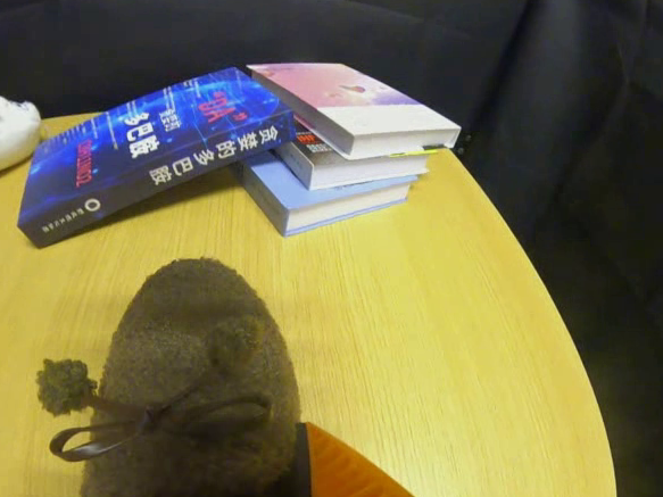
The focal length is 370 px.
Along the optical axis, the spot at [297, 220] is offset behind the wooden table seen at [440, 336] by 5 cm.
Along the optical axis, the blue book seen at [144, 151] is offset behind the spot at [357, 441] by 8 cm.
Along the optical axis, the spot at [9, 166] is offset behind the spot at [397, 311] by 5 cm.
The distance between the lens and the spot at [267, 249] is 32 cm.
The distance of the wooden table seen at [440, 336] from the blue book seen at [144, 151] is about 31 cm.
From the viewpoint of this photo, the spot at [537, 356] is 29 cm away.
